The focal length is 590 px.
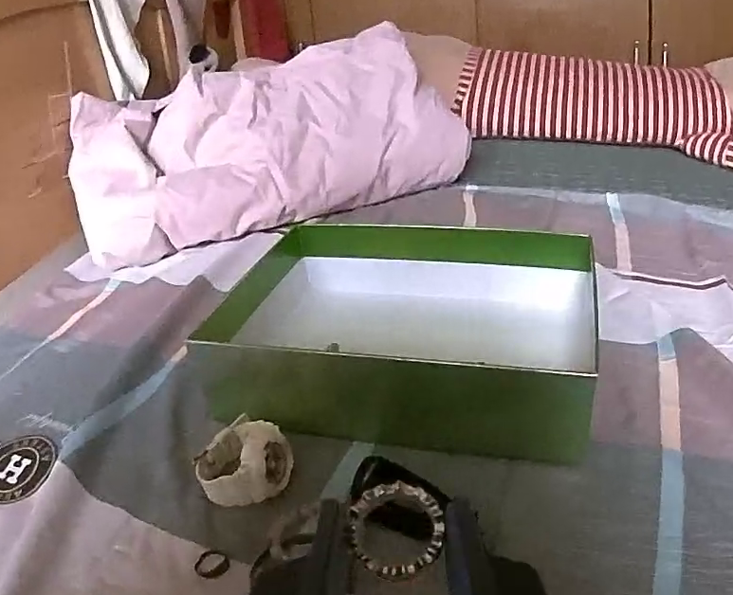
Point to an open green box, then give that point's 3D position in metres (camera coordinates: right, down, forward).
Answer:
(409, 339), at (0.036, 0.035, 0.487)

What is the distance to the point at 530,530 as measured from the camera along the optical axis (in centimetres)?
30.3

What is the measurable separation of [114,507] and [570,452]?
0.991 ft

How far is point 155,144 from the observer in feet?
2.465

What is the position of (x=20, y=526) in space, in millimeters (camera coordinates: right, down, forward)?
(-247, 152, 336)

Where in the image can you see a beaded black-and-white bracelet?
(396, 524)

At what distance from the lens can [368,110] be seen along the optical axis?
30.09 inches

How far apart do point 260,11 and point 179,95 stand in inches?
21.56

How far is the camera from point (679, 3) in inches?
39.49

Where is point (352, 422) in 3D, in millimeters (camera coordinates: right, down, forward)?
(-10, 82, 379)

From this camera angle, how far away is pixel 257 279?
48.7 centimetres

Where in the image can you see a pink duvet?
(266,150)

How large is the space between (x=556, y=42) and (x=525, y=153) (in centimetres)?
40.1

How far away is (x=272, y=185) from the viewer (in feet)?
2.309

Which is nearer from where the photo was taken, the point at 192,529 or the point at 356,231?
the point at 192,529

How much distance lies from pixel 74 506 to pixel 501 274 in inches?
15.48

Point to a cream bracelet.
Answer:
(247, 462)

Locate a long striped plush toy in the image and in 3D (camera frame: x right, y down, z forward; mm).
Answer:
(646,107), at (493, -356, 929)

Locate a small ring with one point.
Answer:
(211, 564)

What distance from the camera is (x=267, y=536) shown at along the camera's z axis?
1.052ft

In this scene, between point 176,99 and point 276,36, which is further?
point 276,36

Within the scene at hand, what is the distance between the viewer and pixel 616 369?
1.384 feet
